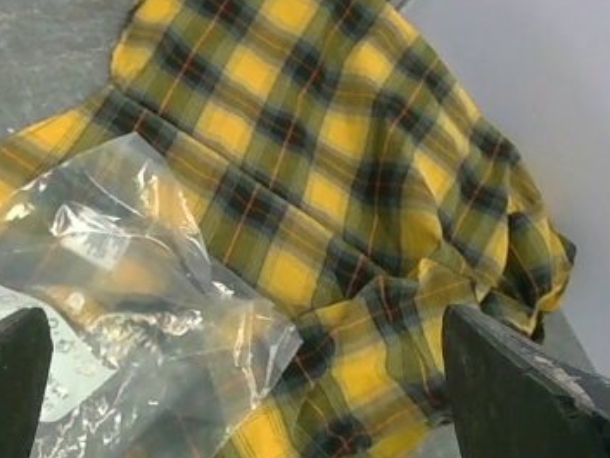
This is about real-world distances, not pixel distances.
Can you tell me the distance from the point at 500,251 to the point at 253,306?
13.19 inches

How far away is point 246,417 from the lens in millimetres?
525

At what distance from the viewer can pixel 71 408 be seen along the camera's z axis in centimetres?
40.1

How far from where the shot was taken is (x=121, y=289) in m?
0.526

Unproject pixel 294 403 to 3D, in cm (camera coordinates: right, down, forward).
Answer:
(-1.0, 14.6, 56.4)

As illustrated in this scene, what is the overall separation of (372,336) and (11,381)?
0.522 m

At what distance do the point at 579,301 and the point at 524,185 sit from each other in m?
0.175

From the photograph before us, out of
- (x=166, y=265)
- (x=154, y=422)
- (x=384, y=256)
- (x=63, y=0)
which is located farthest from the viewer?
(x=384, y=256)

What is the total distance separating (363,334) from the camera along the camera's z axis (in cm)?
62.0

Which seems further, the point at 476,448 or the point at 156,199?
the point at 156,199

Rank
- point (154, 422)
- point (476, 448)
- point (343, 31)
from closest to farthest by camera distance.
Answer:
point (476, 448) < point (154, 422) < point (343, 31)

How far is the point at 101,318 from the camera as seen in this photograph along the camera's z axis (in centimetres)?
49.5

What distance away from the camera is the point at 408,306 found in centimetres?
66.9

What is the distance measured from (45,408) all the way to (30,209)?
0.183 metres

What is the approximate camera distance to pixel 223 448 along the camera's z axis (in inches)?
20.13

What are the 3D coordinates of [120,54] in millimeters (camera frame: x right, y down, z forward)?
(-181, -171, 646)

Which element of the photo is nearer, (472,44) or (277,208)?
(277,208)

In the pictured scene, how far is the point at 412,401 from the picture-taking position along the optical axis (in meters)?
0.615

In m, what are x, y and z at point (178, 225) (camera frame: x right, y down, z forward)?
(-0.110, -0.003, 0.578)

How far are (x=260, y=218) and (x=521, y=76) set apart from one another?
478 mm

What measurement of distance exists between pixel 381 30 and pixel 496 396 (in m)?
0.776

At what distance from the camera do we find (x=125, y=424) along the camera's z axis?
0.471m

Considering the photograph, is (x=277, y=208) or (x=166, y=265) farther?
(x=277, y=208)
